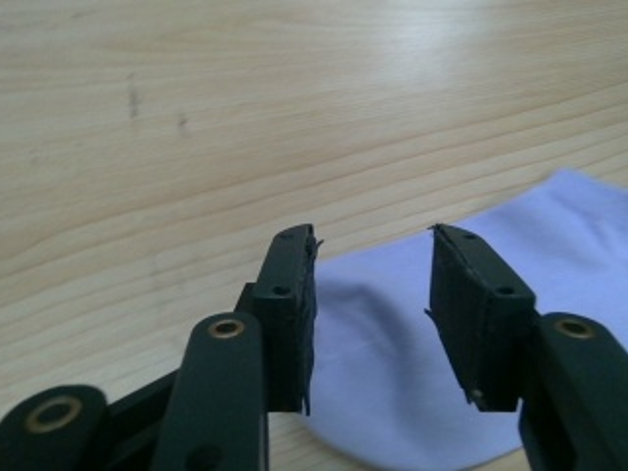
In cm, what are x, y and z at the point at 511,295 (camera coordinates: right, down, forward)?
(3.5, 1.1, 7.4)

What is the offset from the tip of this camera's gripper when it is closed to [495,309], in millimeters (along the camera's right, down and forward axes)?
(18, 5, -40)

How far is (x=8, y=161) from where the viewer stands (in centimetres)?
18.4

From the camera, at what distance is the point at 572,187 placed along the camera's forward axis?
7.02 inches

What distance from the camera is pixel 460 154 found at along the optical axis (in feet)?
0.641

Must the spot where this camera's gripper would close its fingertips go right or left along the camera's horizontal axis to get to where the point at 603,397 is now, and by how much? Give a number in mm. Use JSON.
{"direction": "right", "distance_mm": 24}

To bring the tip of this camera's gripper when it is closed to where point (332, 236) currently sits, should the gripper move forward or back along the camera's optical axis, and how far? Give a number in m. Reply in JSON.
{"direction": "forward", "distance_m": 0.059}

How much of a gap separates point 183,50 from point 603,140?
0.710 feet

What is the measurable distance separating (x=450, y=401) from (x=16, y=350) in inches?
5.77

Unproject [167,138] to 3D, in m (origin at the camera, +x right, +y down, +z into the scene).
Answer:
(-0.065, -0.044, 0.193)

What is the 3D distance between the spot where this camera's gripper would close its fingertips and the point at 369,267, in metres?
0.050

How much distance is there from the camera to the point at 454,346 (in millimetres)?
90

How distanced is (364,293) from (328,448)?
5.3 centimetres

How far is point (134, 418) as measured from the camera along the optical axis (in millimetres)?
66

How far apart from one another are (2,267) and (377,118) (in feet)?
0.547

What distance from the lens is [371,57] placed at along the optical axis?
225 mm

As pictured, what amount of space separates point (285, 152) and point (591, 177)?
0.142 meters

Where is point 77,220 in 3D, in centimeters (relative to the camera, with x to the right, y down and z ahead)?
(-9.4, -0.6, 17.2)

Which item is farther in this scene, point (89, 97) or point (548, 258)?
point (89, 97)

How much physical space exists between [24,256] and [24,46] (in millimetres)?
122

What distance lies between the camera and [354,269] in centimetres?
16.1

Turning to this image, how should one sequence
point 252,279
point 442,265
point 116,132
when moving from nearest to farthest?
point 442,265
point 252,279
point 116,132

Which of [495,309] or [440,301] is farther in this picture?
[440,301]

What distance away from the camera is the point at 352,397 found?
13.7cm

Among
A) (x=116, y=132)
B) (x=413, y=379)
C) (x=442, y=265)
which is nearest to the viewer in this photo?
(x=442, y=265)

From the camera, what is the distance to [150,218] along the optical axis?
173 mm

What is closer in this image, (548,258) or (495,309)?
(495,309)
